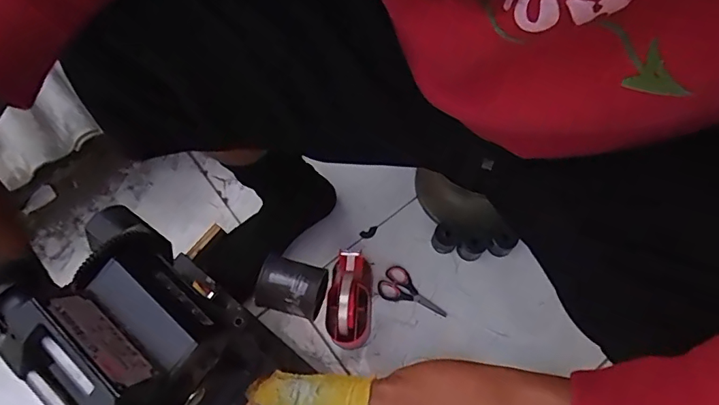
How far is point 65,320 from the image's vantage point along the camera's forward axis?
263mm

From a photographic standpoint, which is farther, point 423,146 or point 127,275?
point 423,146

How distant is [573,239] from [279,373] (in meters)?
0.35

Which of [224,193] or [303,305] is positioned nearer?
[303,305]

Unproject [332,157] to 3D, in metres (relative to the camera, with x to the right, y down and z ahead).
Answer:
(-0.031, -0.052, 0.552)

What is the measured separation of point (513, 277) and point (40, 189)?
2.851ft

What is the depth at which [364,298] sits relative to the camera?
0.76m

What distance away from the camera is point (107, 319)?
28.2 centimetres

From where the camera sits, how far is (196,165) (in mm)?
933

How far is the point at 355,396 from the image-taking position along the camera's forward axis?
273 millimetres

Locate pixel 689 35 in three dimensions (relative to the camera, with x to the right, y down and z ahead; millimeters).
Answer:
(160, -81, 234)

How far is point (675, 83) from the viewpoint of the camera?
252mm

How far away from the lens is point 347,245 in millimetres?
862

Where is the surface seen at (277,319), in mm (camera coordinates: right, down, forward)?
(-138, 197, 812)

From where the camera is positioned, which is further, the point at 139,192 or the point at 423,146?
the point at 139,192

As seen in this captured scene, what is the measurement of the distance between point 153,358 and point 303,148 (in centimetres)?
30.5

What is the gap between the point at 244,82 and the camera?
18.87 inches

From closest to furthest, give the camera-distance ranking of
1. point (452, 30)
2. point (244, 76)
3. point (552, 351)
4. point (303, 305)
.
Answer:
point (452, 30), point (303, 305), point (244, 76), point (552, 351)

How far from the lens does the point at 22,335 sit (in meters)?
0.26

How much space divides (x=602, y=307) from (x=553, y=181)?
5.69 inches

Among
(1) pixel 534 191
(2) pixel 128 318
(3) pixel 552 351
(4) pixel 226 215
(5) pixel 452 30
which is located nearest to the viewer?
(2) pixel 128 318

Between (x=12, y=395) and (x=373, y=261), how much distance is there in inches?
24.31

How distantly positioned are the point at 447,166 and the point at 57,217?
2.400 ft
